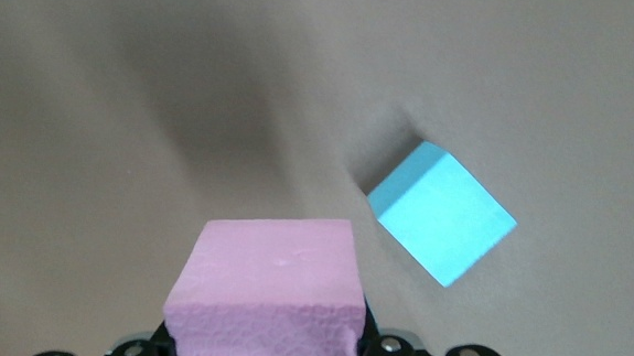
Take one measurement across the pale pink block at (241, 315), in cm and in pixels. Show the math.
Real span ≈ 5.7 cm
Opposite edges: (164, 315), (364, 315)
Span in the image = 364 - 164 = 200 px
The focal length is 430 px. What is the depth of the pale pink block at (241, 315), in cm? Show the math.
Depth = focal length × real span / span in the image = 430 × 5.7 / 200 = 12.3 cm
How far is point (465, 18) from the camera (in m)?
0.292
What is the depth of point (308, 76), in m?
0.303
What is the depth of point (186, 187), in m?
0.319
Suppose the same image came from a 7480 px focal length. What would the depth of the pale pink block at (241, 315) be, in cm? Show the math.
Depth = focal length × real span / span in the image = 7480 × 5.7 / 200 = 213.2 cm
